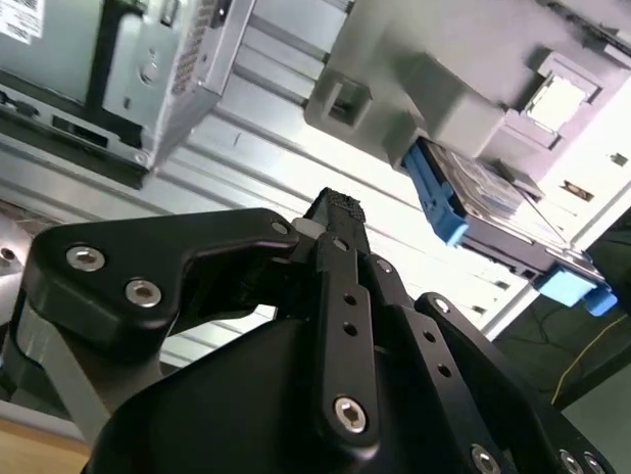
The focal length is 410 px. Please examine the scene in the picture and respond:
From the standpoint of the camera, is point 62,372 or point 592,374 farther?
point 592,374

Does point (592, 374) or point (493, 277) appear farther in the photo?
point (592, 374)

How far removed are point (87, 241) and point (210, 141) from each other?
11.80 inches

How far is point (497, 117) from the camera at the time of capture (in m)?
0.198

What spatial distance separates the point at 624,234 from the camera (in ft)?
3.931

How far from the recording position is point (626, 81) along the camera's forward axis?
316 mm

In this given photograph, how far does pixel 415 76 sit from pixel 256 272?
0.263 metres

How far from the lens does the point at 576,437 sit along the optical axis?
91 mm

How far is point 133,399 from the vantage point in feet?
0.199

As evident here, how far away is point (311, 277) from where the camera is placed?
10.8 centimetres

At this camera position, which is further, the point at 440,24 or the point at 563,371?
the point at 563,371

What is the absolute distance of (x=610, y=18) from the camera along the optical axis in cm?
29.3

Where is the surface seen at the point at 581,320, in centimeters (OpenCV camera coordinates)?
(99.0, 31.0, 150.4)

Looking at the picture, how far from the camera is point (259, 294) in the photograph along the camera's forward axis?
112mm

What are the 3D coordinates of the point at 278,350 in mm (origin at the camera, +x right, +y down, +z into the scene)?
(-8, 23, 82)

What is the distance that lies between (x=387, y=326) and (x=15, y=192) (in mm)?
434

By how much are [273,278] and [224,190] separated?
0.953 ft

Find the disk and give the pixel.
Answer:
(485, 203)
